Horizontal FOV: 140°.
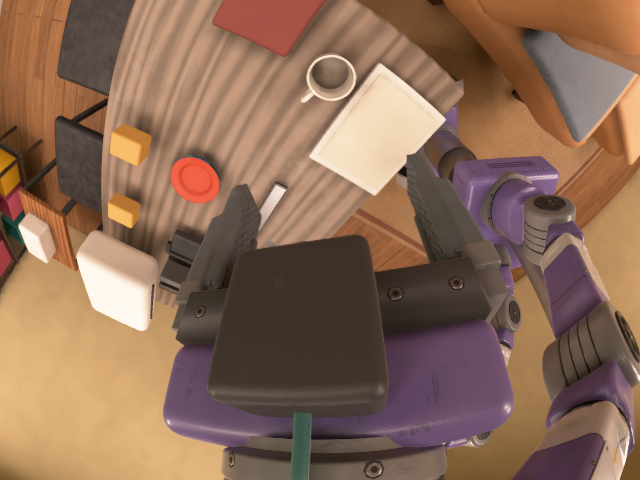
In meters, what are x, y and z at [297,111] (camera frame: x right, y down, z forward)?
(-0.051, -0.292, 0.545)

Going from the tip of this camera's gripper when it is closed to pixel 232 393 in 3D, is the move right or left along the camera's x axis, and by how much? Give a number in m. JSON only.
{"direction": "left", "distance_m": 0.020}

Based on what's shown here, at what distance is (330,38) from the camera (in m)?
0.426

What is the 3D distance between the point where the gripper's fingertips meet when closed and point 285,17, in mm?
449

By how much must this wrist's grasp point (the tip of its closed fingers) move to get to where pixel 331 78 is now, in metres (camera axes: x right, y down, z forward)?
(0.019, -0.312, 0.330)

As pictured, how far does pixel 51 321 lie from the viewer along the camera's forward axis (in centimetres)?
127.5

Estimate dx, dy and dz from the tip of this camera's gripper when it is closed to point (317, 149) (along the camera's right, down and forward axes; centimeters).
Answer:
(-1.1, -18.2, 44.1)

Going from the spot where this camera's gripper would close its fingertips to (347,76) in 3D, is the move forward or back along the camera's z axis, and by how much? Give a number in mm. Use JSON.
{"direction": "forward", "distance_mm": 326}

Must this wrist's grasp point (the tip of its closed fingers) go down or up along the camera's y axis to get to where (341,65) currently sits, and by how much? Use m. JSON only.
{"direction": "up", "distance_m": 0.333}

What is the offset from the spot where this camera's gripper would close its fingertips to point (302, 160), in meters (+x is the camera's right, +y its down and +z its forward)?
(-0.049, -0.167, 0.482)

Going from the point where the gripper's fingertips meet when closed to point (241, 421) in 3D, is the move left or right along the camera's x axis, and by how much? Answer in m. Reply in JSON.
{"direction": "left", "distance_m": 0.024}

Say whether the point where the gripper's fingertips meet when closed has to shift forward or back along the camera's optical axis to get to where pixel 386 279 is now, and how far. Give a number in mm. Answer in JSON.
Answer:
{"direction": "back", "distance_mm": 83}

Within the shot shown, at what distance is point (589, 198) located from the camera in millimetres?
1502

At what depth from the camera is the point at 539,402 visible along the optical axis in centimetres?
152.5

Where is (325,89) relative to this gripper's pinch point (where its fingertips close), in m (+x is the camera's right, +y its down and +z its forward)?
(0.007, -0.288, 0.339)

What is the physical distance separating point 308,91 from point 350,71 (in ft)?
0.322

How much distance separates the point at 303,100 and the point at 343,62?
0.128 metres

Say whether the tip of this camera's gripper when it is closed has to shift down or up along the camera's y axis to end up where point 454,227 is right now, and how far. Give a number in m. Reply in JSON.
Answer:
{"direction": "down", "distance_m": 0.027}

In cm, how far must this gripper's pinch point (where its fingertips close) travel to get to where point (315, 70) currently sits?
45.4

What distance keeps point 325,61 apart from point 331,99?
0.356ft
